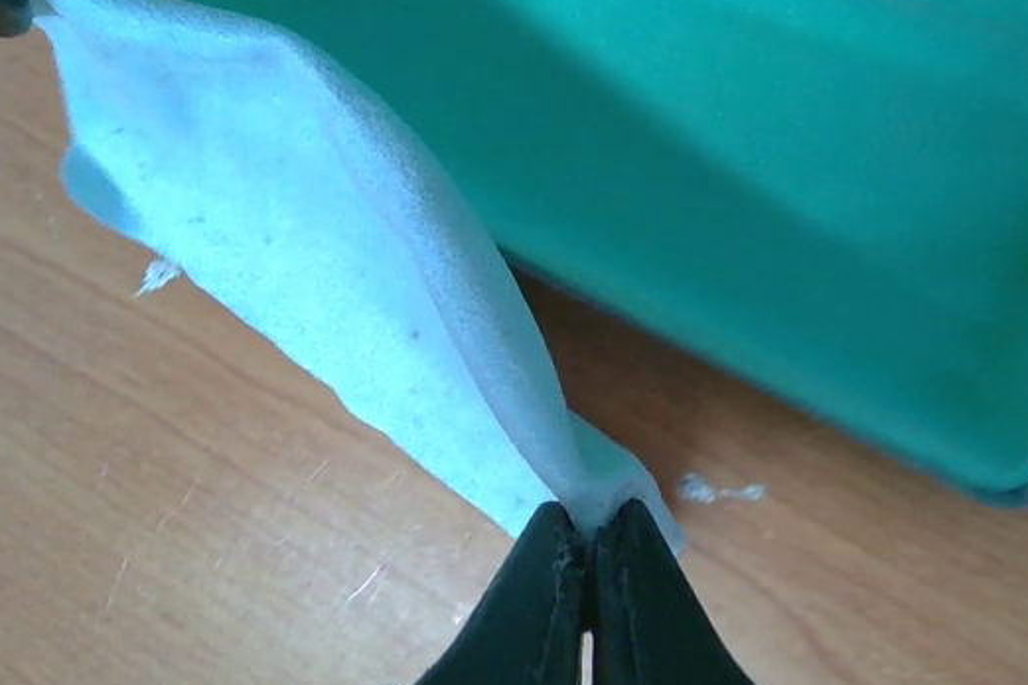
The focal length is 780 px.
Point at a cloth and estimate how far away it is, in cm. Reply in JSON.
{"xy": [229, 151], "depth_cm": 13.1}
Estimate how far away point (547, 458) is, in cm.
8.8
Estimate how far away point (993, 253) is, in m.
0.121
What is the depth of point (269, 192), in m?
0.134
